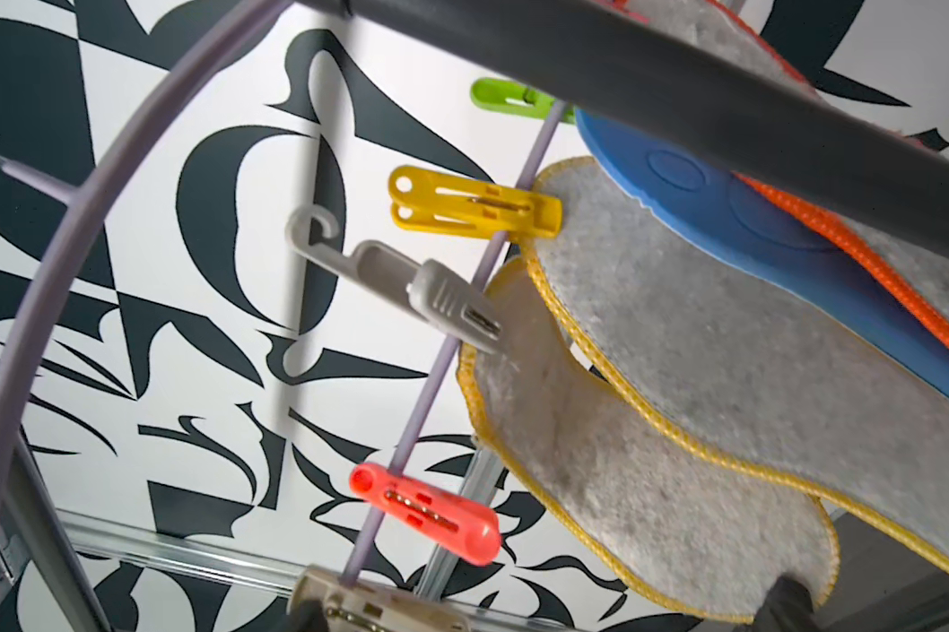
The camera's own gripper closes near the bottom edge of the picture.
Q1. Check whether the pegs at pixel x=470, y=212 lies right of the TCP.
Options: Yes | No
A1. No

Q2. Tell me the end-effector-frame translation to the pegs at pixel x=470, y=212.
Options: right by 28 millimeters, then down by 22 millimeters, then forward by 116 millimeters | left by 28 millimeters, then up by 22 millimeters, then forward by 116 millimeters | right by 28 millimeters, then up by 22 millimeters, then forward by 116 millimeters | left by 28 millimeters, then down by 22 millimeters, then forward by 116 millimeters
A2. left by 28 millimeters, then up by 22 millimeters, then forward by 116 millimeters

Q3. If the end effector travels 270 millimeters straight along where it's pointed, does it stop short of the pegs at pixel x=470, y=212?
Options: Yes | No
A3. No

